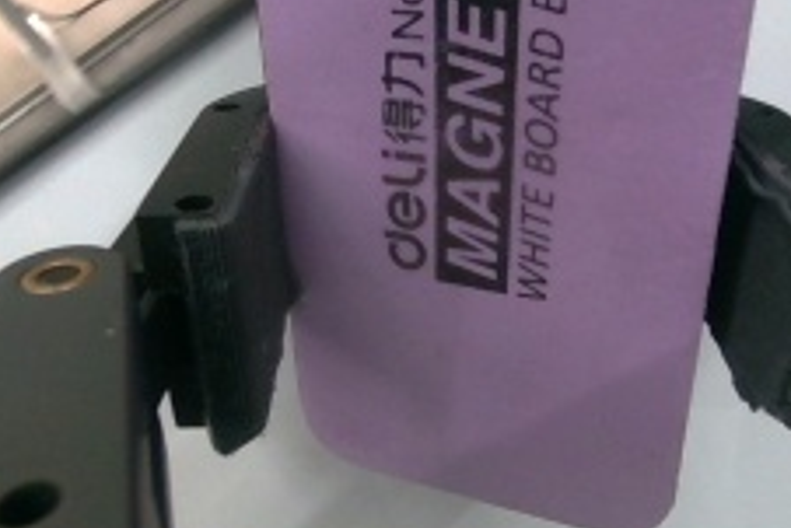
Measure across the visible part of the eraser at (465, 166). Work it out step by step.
Physical size ≈ 5.4 cm
Edges: (281, 166), (726, 166)
Apparent size = 726 - 281 = 445 px
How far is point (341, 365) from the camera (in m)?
0.109
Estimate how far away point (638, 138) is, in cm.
8.5
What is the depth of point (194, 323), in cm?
8.2
